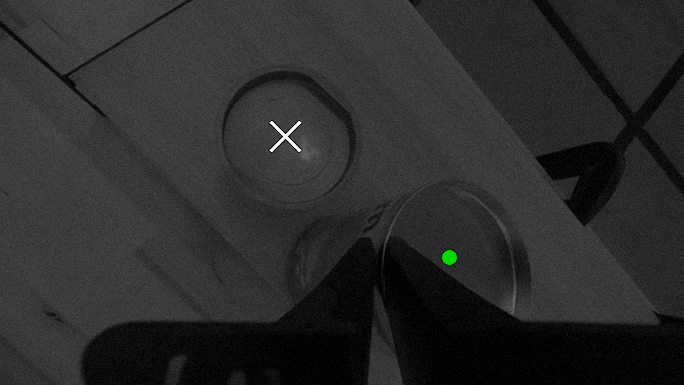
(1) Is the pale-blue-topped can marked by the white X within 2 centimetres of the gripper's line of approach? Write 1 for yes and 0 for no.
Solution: 0
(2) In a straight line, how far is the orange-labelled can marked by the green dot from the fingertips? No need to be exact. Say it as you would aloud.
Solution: four centimetres
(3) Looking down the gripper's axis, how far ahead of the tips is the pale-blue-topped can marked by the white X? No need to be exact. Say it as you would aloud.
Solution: six centimetres
